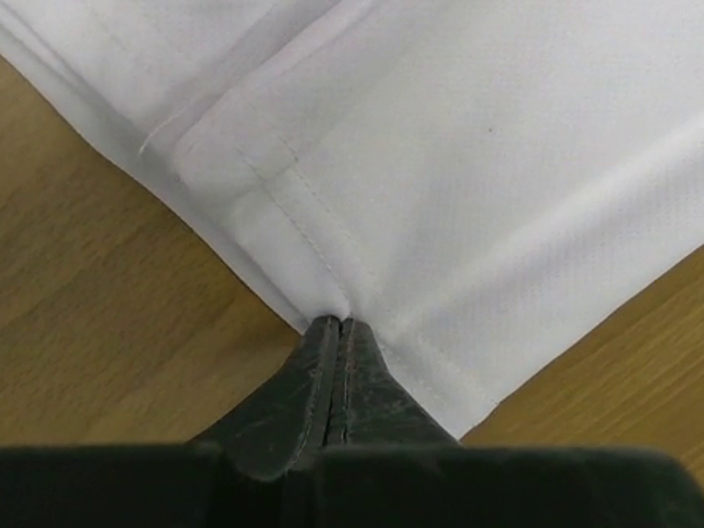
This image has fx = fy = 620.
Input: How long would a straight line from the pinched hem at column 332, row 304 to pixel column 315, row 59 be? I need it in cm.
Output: 5.6 cm
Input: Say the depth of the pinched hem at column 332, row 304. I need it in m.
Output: 0.149 m
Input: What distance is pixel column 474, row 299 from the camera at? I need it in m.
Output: 0.154 m
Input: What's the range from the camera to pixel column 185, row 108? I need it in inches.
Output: 5.0 in
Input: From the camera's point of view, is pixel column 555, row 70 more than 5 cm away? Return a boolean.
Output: true
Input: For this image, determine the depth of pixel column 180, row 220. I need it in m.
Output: 0.135 m
